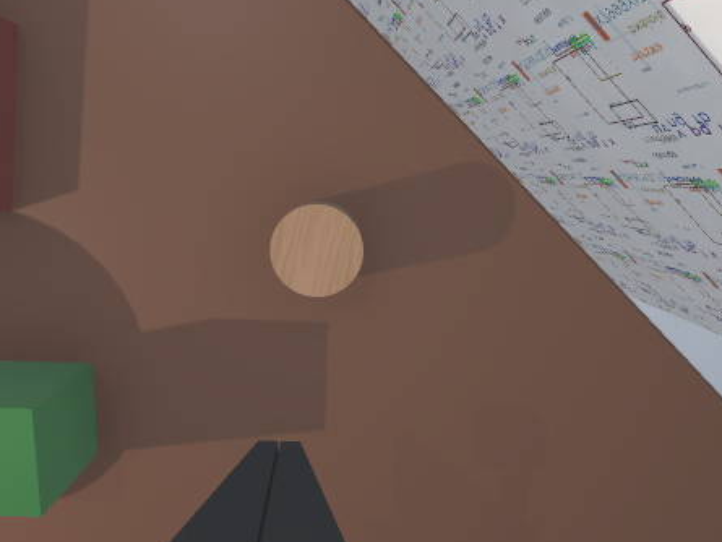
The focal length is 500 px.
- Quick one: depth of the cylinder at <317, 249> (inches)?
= 9
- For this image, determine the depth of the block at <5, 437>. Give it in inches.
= 9
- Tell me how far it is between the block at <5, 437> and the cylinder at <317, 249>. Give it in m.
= 0.17
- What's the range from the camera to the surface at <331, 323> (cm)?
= 28
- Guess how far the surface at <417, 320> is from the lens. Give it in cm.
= 28
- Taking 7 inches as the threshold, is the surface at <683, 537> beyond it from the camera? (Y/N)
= Y.
